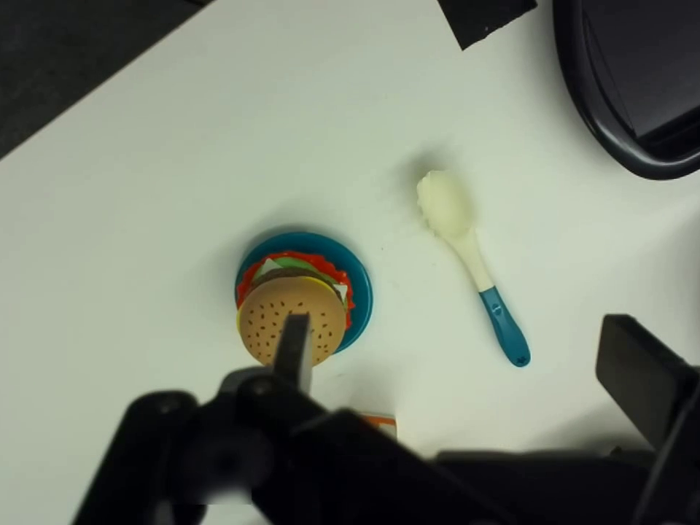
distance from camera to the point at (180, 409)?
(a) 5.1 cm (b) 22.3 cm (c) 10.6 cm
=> c
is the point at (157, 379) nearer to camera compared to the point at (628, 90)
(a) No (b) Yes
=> a
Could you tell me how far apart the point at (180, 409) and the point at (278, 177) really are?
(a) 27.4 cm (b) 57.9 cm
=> a
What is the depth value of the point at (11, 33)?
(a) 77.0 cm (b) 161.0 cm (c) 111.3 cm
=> c
